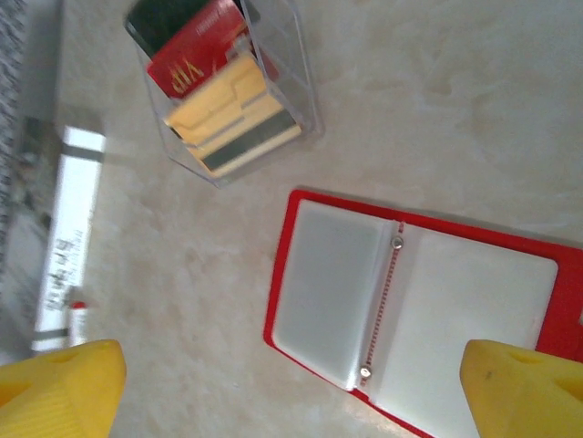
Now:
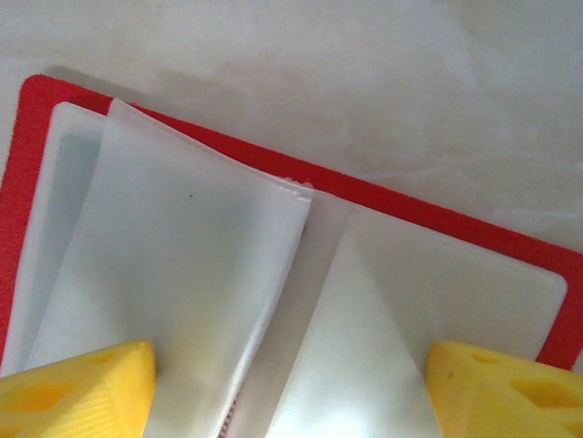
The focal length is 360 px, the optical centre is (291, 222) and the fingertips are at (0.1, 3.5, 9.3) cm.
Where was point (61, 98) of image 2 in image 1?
[301, 198]
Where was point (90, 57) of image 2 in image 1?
[312, 179]
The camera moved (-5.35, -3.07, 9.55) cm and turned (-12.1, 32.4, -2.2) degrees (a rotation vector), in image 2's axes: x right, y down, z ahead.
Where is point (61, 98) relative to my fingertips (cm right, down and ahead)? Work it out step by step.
Match in image 1: (301, 198)
Lens distortion: small, but there's too little parallax to triangulate reliably
Depth ~ 9.5 cm
Right of the camera ~ -6.2 cm
Down from the camera ~ -3.3 cm
From the fingertips = (right, down, depth) - fingertips = (-6.2, -3.3, 9.5) - (0.1, 3.5, 9.3) = (-6.3, -6.8, 0.2) cm
Would the fingertips close on that exact spot? no
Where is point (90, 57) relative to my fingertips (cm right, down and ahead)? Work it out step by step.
Match in image 1: (312, 179)
Lens distortion: small, but there's too little parallax to triangulate reliably
Depth ~ 9.6 cm
Right of the camera = (x - centre x) * depth / focal length = (90 - 291) * 9.6 / 360 = -5.4 cm
Down from the camera = (y - centre y) * depth / focal length = (57 - 222) * 9.6 / 360 = -4.4 cm
From the fingertips = (right, down, depth) - fingertips = (-5.4, -4.4, 9.6) - (0.1, 3.5, 9.3) = (-5.5, -7.9, 0.3) cm
Would the fingertips close on that exact spot? no
